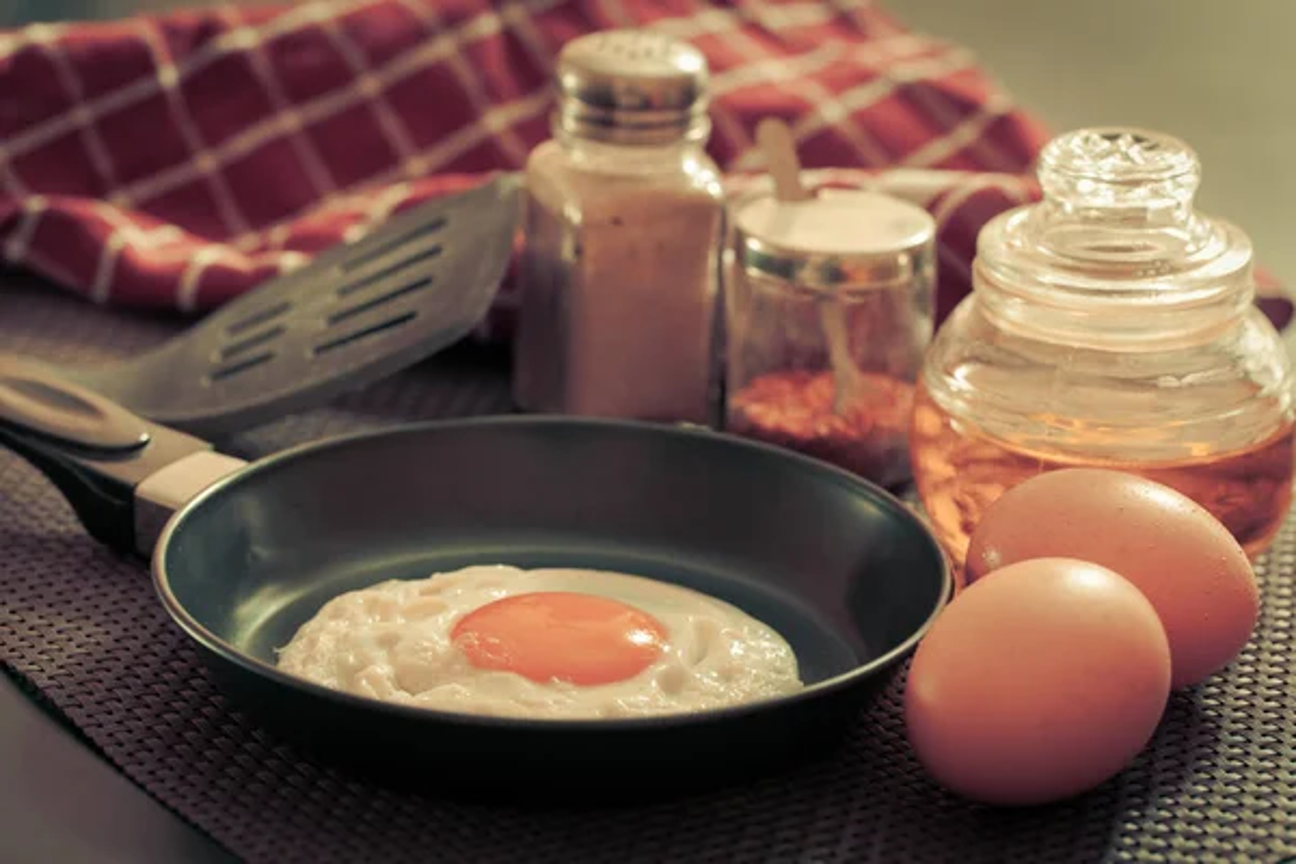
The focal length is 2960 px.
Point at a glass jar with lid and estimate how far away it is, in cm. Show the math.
Location: (623, 238)
Opposite edges: (614, 415), (631, 31)
Size in pixels = √((631 − 614)² + (415 − 31)²) = 384 px
Real size ≈ 9.4 cm
Depth = focal length × real size / size in pixels = 2960 × 9.4 / 384 = 72.5 cm
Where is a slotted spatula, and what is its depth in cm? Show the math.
Location: (329, 318)
Opposite edges: (130, 409), (515, 227)
Size in pixels = √((515 − 130)² + (409 − 227)²) = 426 px
Real size ≈ 10.4 cm
Depth = focal length × real size / size in pixels = 2960 × 10.4 / 426 = 72.3 cm
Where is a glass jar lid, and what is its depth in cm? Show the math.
Location: (1115, 243)
Opposite edges: (979, 240), (1249, 245)
Size in pixels = √((1249 − 979)² + (245 − 240)²) = 270 px
Real size ≈ 5.8 cm
Depth = focal length × real size / size in pixels = 2960 × 5.8 / 270 = 63.6 cm
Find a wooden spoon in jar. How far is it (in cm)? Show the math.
Location: (828, 307)
Opposite edges: (770, 119), (854, 402)
Size in pixels = √((854 − 770)² + (402 − 119)²) = 295 px
Real size ≈ 7.2 cm
Depth = focal length × real size / size in pixels = 2960 × 7.2 / 295 = 72.2 cm
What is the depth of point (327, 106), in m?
0.897
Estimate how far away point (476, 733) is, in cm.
54.3
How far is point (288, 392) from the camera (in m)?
0.707
